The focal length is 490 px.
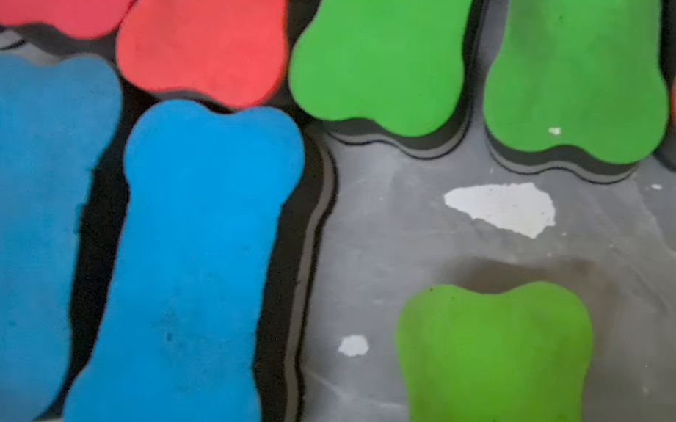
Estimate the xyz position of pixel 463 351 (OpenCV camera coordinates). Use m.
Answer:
(0.023, 0.024, 0.087)

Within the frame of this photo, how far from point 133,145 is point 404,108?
0.188ft

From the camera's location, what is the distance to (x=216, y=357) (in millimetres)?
107

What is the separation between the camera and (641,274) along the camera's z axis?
100mm

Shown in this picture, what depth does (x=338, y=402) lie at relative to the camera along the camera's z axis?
0.12 metres

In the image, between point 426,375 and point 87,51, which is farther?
point 87,51

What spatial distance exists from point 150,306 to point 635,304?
0.10 m

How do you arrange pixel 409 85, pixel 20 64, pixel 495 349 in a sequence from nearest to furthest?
pixel 495 349
pixel 409 85
pixel 20 64

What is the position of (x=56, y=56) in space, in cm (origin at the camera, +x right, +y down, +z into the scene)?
(-6.7, -3.7, 15.4)

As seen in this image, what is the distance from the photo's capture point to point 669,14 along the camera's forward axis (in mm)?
93

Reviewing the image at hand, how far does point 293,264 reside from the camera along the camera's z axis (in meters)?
0.12

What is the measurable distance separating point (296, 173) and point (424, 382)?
47mm

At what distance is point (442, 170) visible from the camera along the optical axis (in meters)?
0.12

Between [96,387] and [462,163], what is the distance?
0.09 meters

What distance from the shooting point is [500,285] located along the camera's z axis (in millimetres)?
109

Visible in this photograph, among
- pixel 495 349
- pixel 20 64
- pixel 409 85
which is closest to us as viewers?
pixel 495 349

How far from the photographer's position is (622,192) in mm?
104

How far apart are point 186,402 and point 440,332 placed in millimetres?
51

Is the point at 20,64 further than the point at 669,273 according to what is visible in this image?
Yes

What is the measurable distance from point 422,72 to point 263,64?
0.111 feet

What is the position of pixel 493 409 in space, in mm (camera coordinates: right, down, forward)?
(27, 32, 82)

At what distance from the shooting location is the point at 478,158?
0.382ft

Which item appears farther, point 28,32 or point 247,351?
point 28,32
